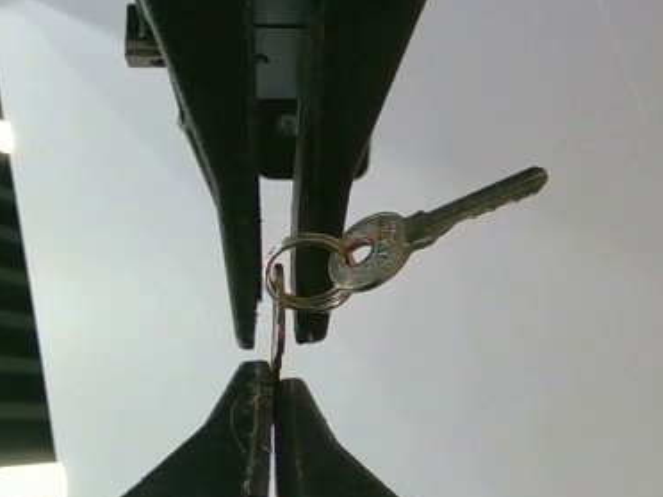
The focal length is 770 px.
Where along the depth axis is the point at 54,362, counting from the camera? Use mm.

Close to 852 mm.

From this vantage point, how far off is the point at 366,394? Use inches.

Its depth is about 28.3 in.

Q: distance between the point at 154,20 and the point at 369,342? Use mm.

Straight line: 614 mm.

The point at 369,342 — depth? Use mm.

The depth is 728 mm.

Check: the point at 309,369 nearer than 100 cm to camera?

Yes

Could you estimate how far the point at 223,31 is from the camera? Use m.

Around 0.131 m.

